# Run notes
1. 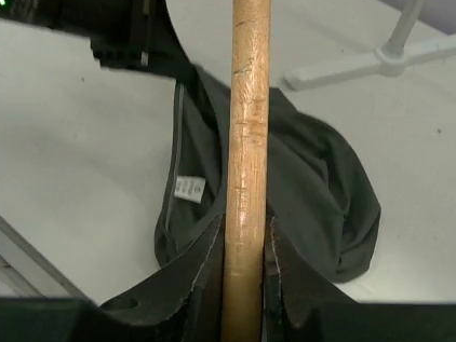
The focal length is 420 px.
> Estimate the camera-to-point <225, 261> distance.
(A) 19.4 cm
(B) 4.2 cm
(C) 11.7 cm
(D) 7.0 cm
(C) 11.7 cm
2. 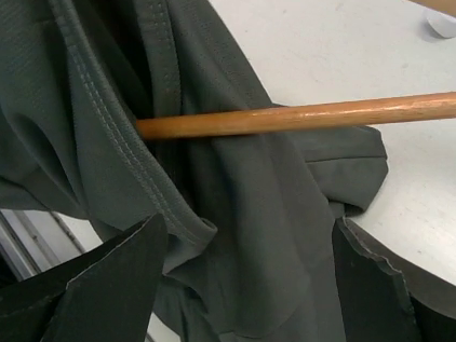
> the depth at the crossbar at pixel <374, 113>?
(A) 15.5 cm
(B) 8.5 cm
(A) 15.5 cm
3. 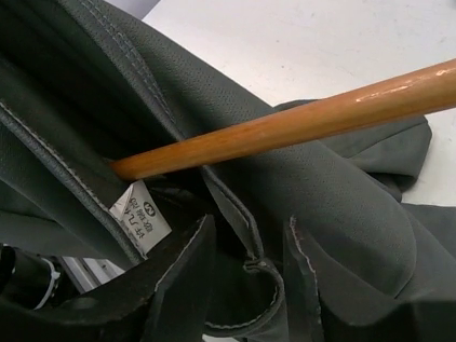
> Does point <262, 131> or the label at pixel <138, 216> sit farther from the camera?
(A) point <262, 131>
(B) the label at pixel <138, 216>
(B) the label at pixel <138, 216>
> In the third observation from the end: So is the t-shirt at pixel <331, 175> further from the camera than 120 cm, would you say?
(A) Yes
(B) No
(B) No
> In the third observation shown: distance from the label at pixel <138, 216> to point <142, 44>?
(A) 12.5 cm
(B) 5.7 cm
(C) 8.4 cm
(B) 5.7 cm
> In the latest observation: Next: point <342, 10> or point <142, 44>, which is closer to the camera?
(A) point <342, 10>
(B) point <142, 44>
(B) point <142, 44>
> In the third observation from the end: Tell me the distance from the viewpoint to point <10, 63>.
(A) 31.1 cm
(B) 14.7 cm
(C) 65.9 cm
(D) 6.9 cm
(C) 65.9 cm
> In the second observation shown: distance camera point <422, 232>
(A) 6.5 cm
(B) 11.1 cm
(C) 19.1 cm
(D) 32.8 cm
(D) 32.8 cm
